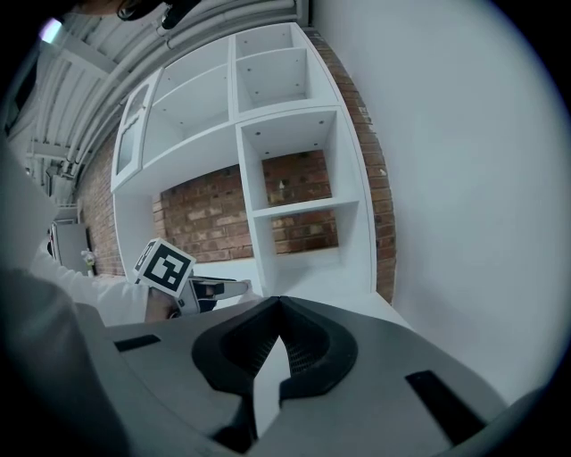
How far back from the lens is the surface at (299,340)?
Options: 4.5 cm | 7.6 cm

7.6 cm

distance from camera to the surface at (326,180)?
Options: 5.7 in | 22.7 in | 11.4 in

22.7 in

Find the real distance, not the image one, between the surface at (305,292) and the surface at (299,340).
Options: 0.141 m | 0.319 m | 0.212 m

0.319 m

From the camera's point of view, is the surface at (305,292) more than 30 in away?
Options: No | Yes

No

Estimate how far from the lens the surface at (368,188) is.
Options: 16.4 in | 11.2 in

11.2 in

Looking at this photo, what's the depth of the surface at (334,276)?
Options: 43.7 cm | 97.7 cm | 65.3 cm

43.7 cm

